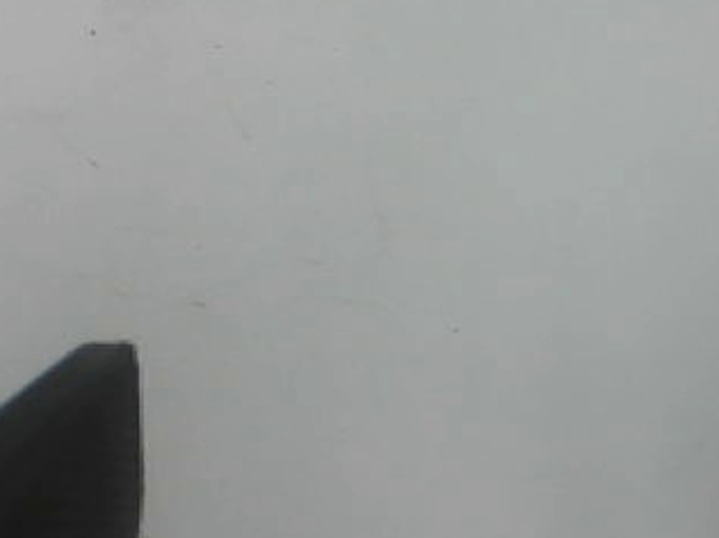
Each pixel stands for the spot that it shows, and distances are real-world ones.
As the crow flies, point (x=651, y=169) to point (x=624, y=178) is 1.2 centimeters.
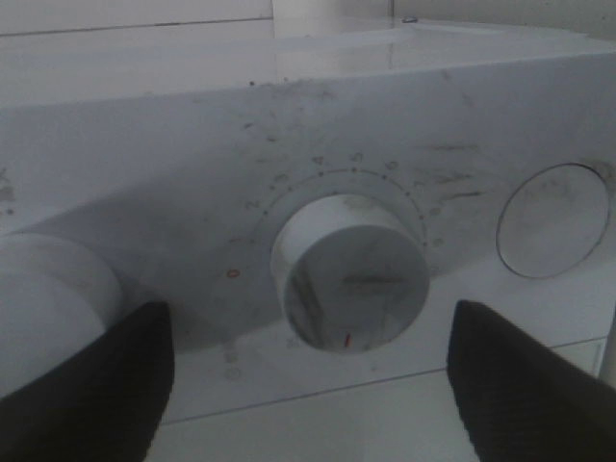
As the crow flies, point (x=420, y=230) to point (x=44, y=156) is 9.3 centimeters.
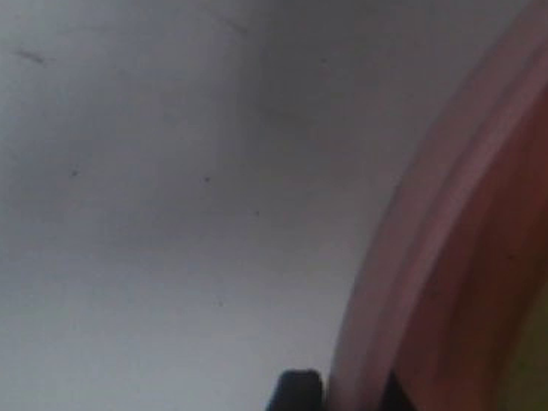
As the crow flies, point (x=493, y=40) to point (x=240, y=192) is 7.8 centimeters.
